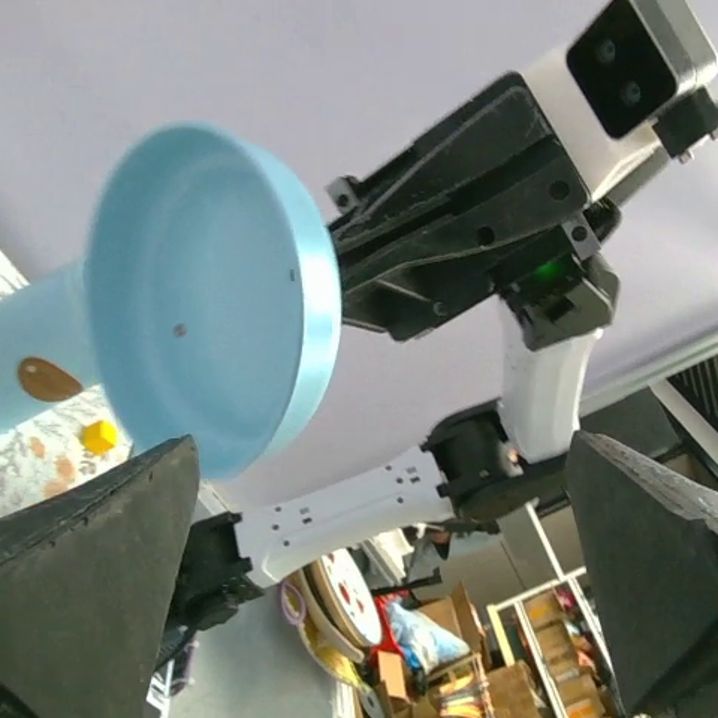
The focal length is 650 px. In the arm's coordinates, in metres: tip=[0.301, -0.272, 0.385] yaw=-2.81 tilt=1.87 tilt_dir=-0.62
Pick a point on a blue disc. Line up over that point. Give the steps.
Blue disc: pixel (208, 262)
Spot straight below the gripper: left of the image
Offset right in the image ≈ -0.065 m (as if seen from straight overhead; perspective puts the point's pixel right of the landing spot)
Offset up in the image ≈ 0.088 m
Image right, in the arm's axes = (cos(yaw), sin(yaw)) = (cos(-2.81), sin(-2.81)) = (-0.946, -0.326)
Image up, in the arm's axes = (-sin(yaw), cos(yaw)) = (0.326, -0.946)
Move = offset right · image right + offset up · image up = -0.065 · (-0.946, -0.326) + 0.088 · (0.326, -0.946) = (0.090, -0.062) m
Target = tip + move = (0.301, -0.272) + (0.090, -0.062) = (0.391, -0.334) m
Length of the move = √(0.090² + (-0.062)²) = 0.109 m
Already lined up (within 0.02 m)? 0.109 ≥ 0.02, so no
